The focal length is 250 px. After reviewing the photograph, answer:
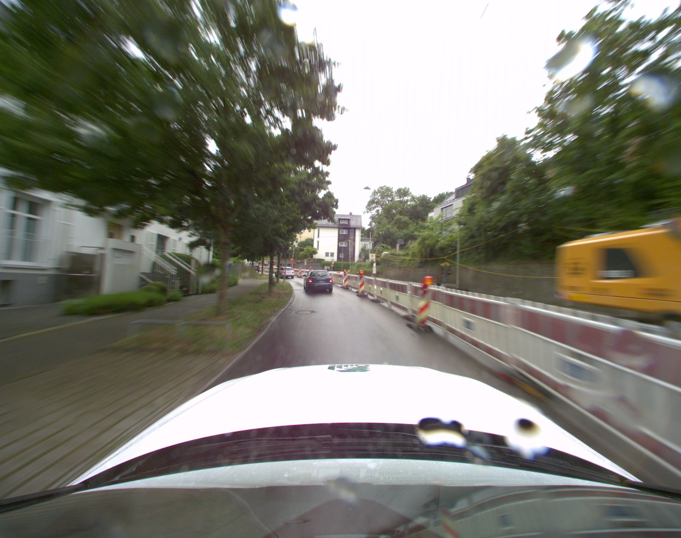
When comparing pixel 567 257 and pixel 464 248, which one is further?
pixel 464 248

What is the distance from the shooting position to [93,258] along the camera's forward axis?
32.6 feet

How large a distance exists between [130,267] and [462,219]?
18.3 metres

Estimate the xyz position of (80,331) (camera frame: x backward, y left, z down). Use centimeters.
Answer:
(-532, 554, 132)

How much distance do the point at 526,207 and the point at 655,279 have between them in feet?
34.8

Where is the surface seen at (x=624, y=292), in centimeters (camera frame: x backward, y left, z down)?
(-366, -401, 35)

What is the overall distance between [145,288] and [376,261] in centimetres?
2776

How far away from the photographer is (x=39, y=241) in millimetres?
8490

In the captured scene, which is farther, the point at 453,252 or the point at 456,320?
the point at 453,252

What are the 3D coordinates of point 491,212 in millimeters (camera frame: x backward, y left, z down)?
(-13020, -7476, -2771)

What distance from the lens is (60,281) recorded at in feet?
29.7

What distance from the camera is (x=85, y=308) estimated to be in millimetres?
6656

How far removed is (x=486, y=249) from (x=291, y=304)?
13064 millimetres

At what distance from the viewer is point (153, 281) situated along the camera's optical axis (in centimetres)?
1060

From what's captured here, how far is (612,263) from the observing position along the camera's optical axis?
3852 mm

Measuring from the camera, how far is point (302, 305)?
1027cm

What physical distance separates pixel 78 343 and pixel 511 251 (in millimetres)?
17994

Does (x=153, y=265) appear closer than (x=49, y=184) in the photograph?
No

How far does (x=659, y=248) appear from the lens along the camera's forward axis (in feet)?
10.6

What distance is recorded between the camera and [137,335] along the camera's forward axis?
15.6 ft

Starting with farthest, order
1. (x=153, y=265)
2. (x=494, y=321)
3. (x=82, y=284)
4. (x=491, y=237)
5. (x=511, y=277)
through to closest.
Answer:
(x=491, y=237), (x=511, y=277), (x=153, y=265), (x=82, y=284), (x=494, y=321)

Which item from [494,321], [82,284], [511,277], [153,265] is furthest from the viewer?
[511,277]

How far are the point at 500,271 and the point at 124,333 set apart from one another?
16994 millimetres
